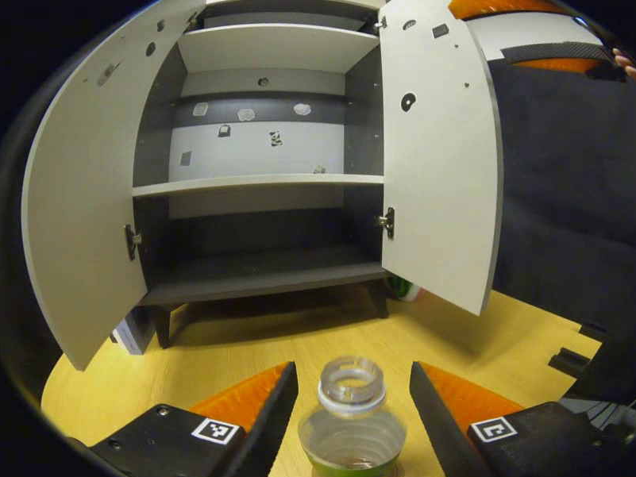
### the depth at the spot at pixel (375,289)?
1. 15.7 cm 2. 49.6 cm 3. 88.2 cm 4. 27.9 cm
2

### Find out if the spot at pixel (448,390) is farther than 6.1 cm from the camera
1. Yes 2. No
1

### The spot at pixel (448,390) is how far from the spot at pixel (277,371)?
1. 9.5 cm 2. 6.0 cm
1

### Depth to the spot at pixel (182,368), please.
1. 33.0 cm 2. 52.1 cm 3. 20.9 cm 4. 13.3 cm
1

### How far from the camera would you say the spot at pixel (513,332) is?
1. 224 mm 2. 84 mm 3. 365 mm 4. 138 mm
3

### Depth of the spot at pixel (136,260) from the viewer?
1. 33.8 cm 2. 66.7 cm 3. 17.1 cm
1

